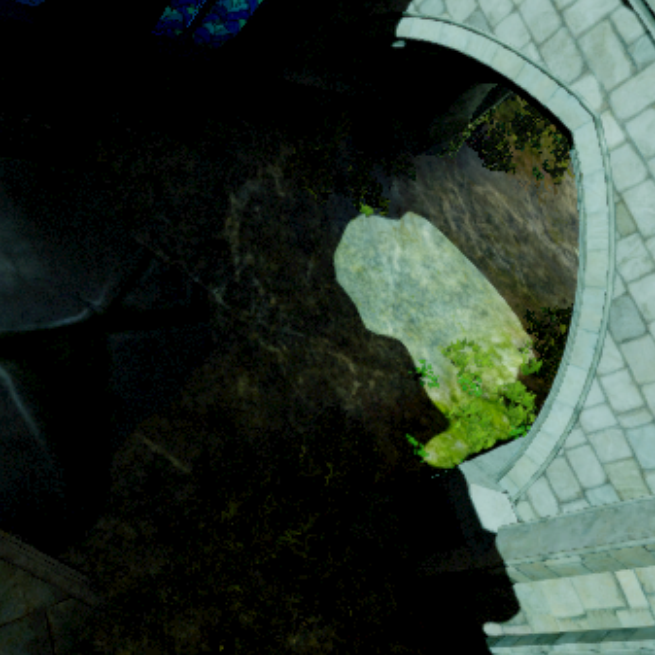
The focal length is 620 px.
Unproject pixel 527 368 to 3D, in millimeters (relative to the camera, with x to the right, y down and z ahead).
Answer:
(4226, 812, 13422)

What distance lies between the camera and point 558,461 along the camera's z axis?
879cm

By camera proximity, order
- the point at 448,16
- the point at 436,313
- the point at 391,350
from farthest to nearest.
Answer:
the point at 436,313
the point at 391,350
the point at 448,16

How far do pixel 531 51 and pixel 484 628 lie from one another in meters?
8.34

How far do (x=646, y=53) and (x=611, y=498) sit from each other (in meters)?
5.57

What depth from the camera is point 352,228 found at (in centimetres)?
1323

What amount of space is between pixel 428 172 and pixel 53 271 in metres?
10.4

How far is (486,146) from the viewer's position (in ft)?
61.1

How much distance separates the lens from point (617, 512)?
7.89 metres

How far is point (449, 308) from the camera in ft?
46.1

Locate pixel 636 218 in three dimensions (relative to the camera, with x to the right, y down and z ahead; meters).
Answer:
(3.78, -1.37, 7.70)

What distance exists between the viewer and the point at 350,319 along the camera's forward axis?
12.2 metres

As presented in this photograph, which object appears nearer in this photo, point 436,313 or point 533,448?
point 533,448

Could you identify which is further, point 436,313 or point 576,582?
point 436,313

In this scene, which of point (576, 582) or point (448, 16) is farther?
point (448, 16)

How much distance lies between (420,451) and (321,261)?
4076 millimetres

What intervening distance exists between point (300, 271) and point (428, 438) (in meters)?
3.88

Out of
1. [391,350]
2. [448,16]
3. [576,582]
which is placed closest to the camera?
[576,582]

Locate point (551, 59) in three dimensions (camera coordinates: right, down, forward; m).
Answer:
(2.97, -3.60, 8.18)

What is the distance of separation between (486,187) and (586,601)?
485 inches

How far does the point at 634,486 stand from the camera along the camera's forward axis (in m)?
8.12

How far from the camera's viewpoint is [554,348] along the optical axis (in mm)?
14211

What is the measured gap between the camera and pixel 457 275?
48.1ft
